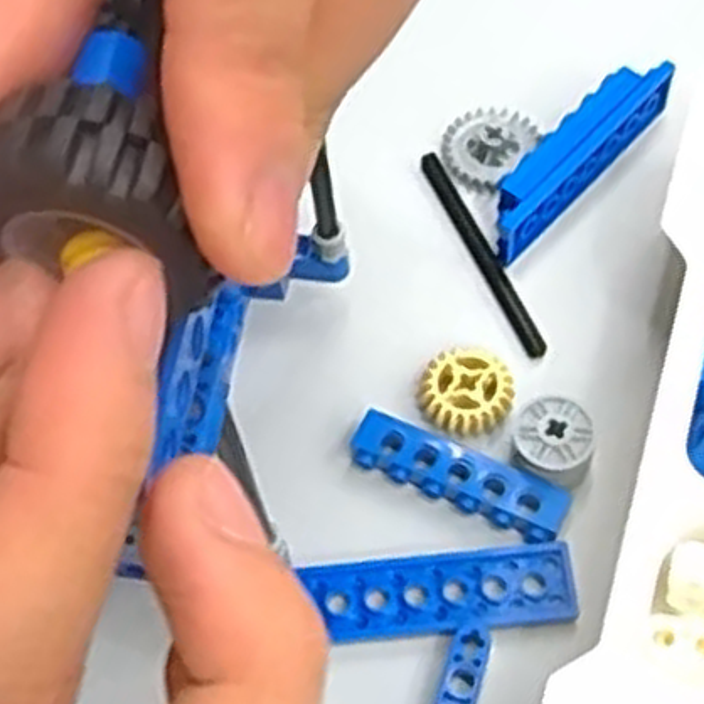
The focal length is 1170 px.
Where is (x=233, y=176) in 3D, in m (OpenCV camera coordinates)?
(-0.012, -0.017, 0.115)

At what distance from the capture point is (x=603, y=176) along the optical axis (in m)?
0.291

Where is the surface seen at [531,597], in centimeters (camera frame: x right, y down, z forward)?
(3.7, 5.0, 23.6)

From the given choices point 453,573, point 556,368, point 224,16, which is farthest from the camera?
point 556,368

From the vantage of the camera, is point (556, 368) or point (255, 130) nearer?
point (255, 130)

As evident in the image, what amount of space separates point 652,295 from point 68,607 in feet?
0.614

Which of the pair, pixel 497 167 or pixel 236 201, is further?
pixel 497 167

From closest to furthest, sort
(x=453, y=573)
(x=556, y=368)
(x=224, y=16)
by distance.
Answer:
1. (x=224, y=16)
2. (x=453, y=573)
3. (x=556, y=368)

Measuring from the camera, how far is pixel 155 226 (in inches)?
4.67

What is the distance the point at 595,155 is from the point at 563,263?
2.8 centimetres

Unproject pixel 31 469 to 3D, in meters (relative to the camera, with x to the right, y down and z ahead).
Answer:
(-0.031, 0.011, 0.112)

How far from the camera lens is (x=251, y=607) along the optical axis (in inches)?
4.68

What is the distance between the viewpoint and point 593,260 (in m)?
0.276

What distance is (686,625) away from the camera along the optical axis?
0.719 feet

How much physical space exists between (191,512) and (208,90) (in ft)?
0.141

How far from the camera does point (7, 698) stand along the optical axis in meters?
0.110

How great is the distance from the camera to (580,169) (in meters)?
0.282

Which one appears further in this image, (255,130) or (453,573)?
(453,573)

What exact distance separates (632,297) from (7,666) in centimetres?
19.2

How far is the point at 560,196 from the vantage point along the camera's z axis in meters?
0.281

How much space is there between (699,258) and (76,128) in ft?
0.511

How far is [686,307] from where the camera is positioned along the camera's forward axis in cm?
23.3
